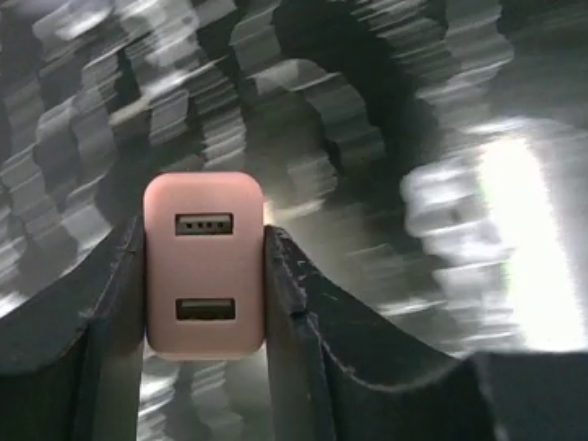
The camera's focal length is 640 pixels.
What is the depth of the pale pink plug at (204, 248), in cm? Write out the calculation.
Actual size ≈ 4.0 cm
Endpoints: (204, 172), (204, 359)
Apparent size = 359 − 172 = 187 px
Distance from the camera = focal length × actual size / apparent size = 640 × 4.0 / 187 = 13.7 cm
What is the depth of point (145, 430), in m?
0.297
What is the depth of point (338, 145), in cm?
26.4
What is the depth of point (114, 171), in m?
0.297
